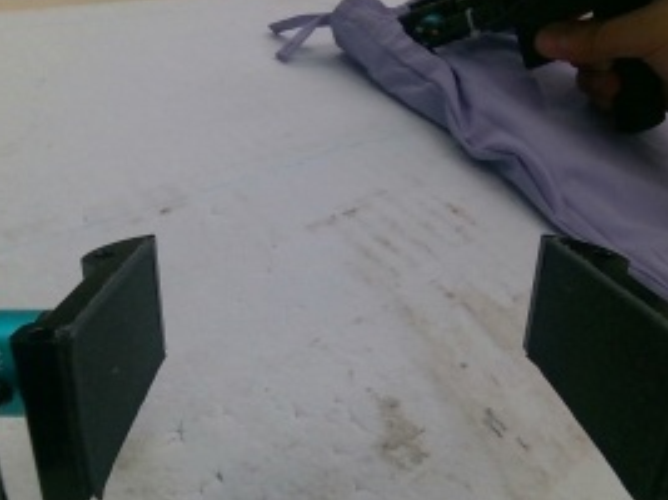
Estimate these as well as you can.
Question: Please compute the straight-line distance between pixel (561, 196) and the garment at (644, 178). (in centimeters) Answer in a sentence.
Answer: The actual distance between pixel (561, 196) and the garment at (644, 178) is close to 6.7 cm.

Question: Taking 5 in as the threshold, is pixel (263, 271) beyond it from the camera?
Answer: Yes

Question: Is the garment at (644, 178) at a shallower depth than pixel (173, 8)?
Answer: Yes

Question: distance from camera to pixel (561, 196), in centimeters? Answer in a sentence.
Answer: In this image, the depth of pixel (561, 196) is roughly 24.9 cm.

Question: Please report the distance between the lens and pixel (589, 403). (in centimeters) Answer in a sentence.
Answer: Pixel (589, 403) sits 9.1 cm from the camera.

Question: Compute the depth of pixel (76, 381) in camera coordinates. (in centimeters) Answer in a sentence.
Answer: Looking through the camera, pixel (76, 381) is about 6.8 cm away.

